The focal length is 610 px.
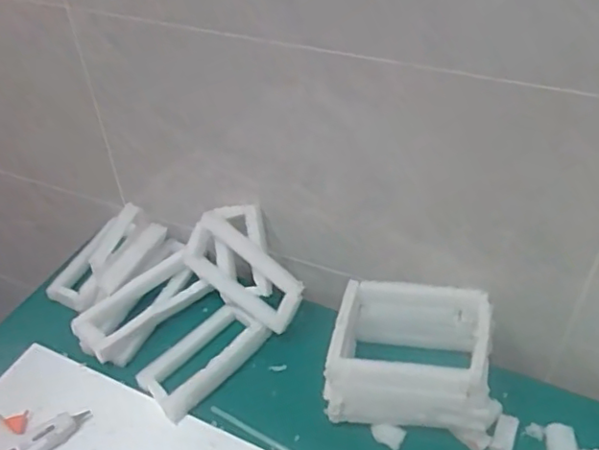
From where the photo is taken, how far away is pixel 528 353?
0.95m

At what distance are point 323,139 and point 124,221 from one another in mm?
429

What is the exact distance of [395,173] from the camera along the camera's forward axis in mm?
911

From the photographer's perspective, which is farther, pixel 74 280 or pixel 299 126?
pixel 74 280

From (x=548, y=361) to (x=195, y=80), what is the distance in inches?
27.12

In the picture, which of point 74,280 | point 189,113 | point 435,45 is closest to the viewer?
point 435,45

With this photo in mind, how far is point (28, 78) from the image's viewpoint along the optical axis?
3.433ft

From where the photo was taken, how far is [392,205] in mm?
951

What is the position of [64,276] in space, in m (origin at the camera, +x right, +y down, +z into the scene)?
(-0.417, 0.092, 1.074)

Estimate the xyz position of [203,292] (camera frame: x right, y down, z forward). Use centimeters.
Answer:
(-16.2, 11.4, 102.8)

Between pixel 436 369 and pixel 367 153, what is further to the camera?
pixel 367 153

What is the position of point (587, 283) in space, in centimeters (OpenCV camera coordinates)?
(39.4, 8.0, 83.7)

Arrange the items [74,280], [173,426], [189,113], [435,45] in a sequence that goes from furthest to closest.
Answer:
[74,280] → [189,113] → [173,426] → [435,45]

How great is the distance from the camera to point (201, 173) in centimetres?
108.1

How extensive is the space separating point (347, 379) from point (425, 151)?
13.22 inches

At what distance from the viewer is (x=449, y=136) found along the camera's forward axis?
82.8cm

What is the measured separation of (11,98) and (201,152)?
384 mm

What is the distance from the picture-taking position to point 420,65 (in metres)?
0.76

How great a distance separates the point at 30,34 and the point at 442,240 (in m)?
0.74

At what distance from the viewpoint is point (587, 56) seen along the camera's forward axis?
0.66m

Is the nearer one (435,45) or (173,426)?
(435,45)

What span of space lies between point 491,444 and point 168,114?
689 millimetres

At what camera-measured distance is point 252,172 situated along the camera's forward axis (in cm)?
102.1
